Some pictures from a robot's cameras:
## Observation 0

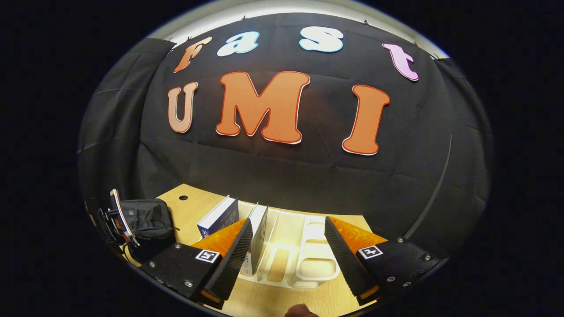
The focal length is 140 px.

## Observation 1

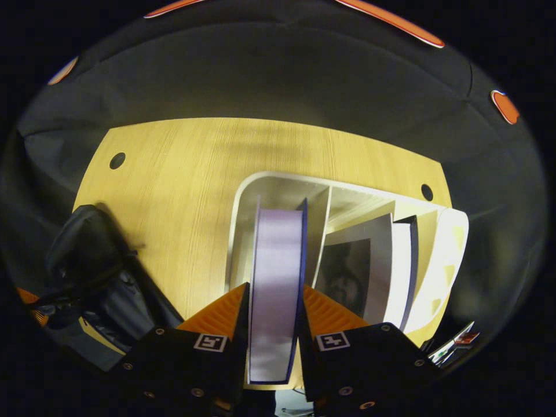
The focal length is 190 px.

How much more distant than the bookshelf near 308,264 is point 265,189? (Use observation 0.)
40.4 centimeters

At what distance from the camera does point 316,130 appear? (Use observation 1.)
41.2 centimeters

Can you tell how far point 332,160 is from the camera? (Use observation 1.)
39.0 centimeters

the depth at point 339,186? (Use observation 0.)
55.6 centimeters

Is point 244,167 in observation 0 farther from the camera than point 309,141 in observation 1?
yep

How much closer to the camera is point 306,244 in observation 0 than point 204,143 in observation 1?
9.1 centimeters

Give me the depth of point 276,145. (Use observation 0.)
52.7 centimeters

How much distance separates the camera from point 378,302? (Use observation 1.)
10.8 centimeters

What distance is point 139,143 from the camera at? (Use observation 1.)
35.7 centimeters

